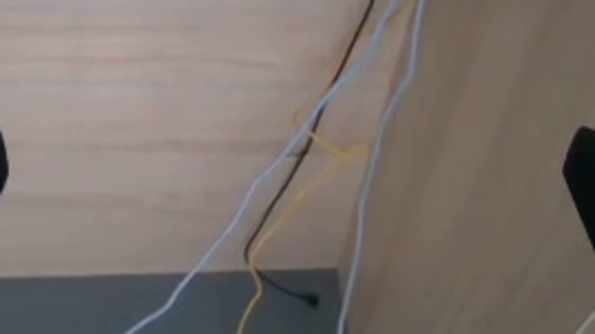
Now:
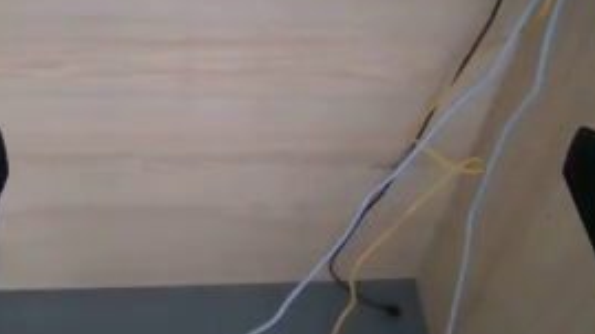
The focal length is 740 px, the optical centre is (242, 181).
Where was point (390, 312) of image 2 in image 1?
[308, 302]
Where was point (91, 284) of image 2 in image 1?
[10, 273]
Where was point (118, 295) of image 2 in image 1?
[37, 284]
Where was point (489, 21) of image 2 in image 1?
[369, 5]
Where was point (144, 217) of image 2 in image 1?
[53, 206]
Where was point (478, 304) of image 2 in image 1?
[379, 290]
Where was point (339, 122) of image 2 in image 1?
[235, 109]
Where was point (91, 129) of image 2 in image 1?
out of view
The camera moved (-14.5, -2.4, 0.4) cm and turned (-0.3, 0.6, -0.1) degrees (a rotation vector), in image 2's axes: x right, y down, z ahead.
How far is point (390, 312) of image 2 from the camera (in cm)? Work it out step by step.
In image 1: (308, 302)
Lens distortion: small
Without the rotation = (308, 302) rotated by (0.3, -0.6, 0.1) degrees = (300, 298)
Parallax in x = 300 − 390 = -90 px
Pixels from centre = 300 − 242 = 58 px
Depth = (focal length × move right − pixels from centre × move ahead) / parallax = (740 × (-14.5) − 58 × 0.4) / (-90) = (-10730 − 23.2) / (-90) = -10753.2 / (-90) = 119.5 cm
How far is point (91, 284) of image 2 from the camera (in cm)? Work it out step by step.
In image 1: (10, 273)
Lens distortion: small
Without the rotation = (10, 273) rotated by (0.3, -0.6, 0.1) degrees = (1, 269)
Parallax in x = 1 − 91 = -90 px
Pixels from centre = 1 − 242 = -241 px
Depth = (focal length × move right − pixels from centre × move ahead) / parallax = (740 × (-14.5) − (-241) × 0.4) / (-90) = (-10730 − (-96.4)) / (-90) = -10633.6 / (-90) = 118.2 cm
